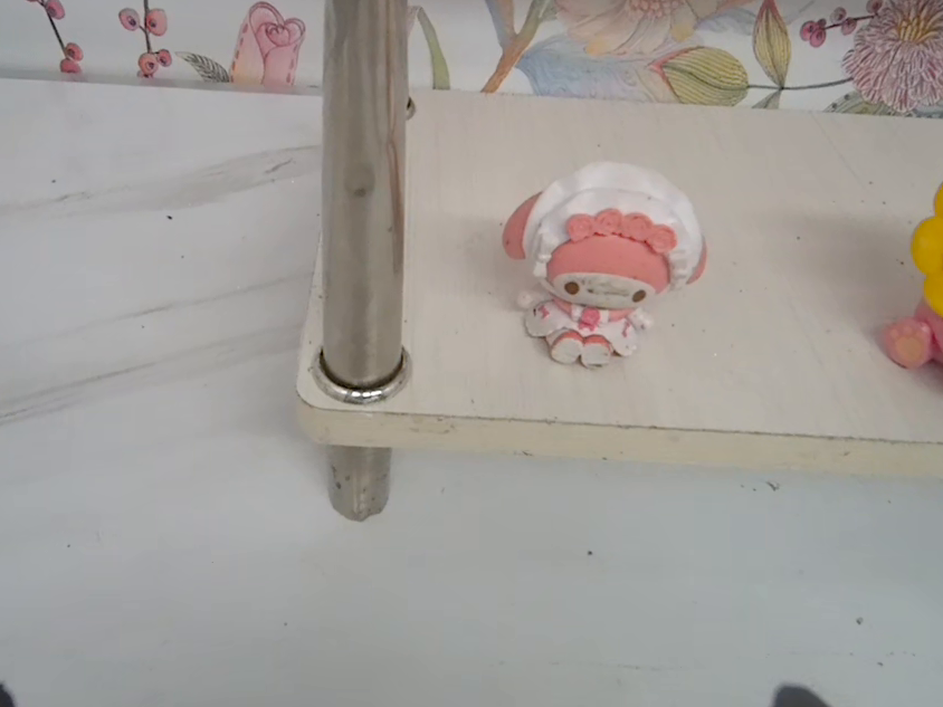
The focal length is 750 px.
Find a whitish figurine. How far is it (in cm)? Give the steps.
Location: (612, 239)
Opposite edges: (526, 328), (672, 183)
Size in the image = sqrt((672 - 526)^2 + (328 - 183)^2) = 206 px
Real size: about 6.4 cm
Depth = focal length * real size / size in the image = 750 * 6.4 / 206 = 23.3 cm
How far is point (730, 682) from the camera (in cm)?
24.0
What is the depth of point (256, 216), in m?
0.406
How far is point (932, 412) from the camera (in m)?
0.236
